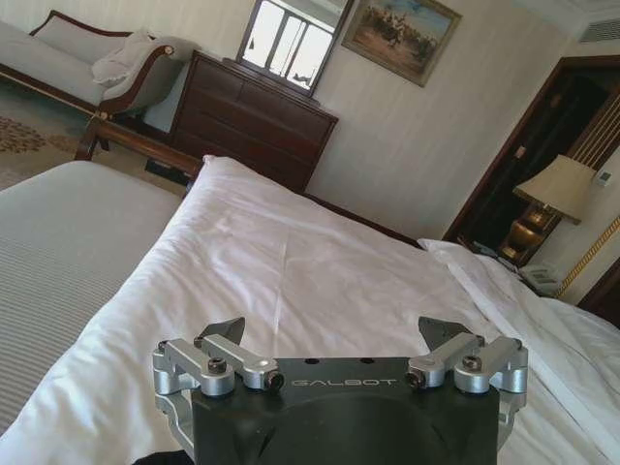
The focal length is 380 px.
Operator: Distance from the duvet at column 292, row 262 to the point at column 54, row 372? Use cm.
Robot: 62 cm
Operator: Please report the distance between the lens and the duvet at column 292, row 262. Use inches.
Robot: 42 in
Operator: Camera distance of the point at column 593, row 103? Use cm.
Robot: 305 cm
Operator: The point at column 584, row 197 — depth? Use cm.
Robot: 227 cm
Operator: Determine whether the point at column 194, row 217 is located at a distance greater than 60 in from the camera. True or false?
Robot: False
